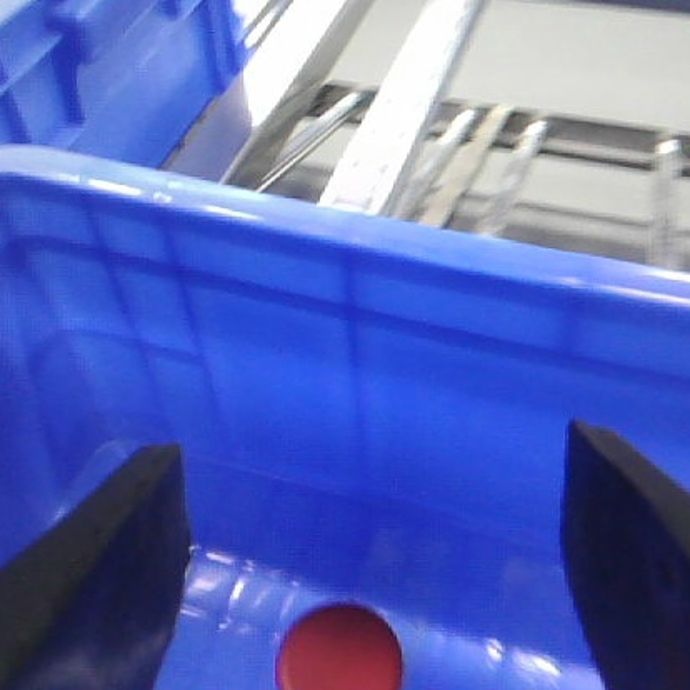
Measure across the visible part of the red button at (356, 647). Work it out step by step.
Real size ≈ 3.4 cm
Edge pixels: (282, 647), (399, 647)
Apparent size = 399 − 282 = 117 px
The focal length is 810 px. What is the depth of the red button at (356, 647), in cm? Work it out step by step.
Distance = focal length × real size ÷ apparent size = 810 × 3.4 ÷ 117 = 23.5 cm
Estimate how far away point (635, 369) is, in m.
0.237
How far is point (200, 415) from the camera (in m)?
0.339
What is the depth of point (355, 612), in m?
0.247
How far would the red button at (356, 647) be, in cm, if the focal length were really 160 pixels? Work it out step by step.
Distance = focal length × real size ÷ apparent size = 160 × 3.4 ÷ 117 = 4.6 cm
